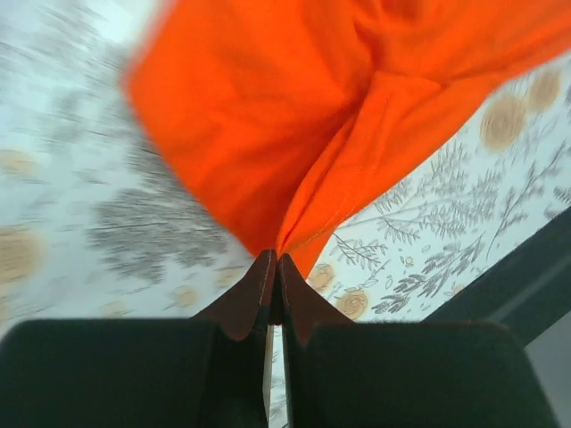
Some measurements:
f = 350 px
* **measured depth of the surface at (42, 15):** 15.5 cm
* **Euclidean distance the surface at (404, 99) to the surface at (295, 176):** 7.8 cm
* **measured depth of the surface at (444, 387):** 3.0 cm
* **range delta the surface at (404, 99) minus the surface at (96, 405):** 17.7 cm
* **Euclidean the surface at (444, 387)–the surface at (96, 405):** 2.9 cm
